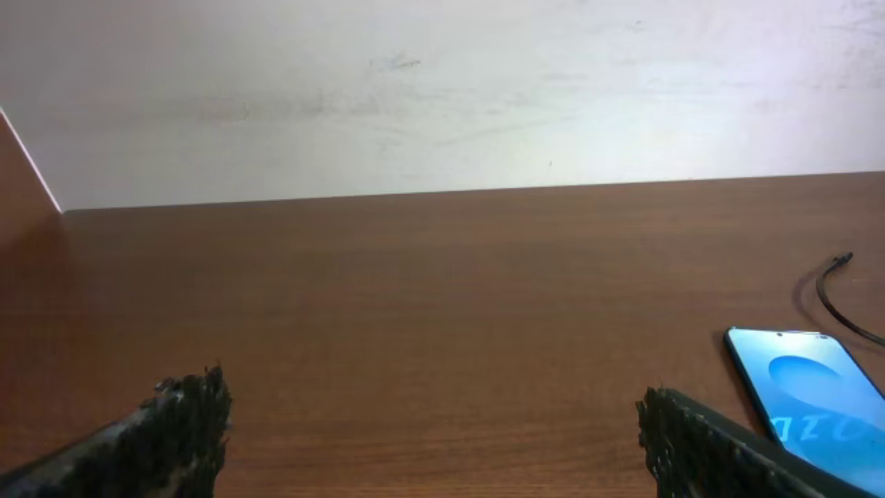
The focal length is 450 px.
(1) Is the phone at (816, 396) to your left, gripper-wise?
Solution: No
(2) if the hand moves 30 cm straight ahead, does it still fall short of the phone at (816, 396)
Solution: No
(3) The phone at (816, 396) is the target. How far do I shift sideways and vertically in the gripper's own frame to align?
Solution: 24.3 cm right; 14.0 cm down
